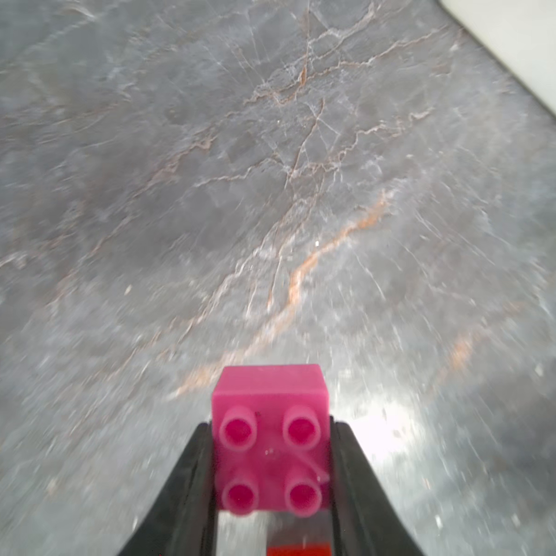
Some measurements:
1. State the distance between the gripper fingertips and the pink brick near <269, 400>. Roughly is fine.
Approx. 0.02 meters
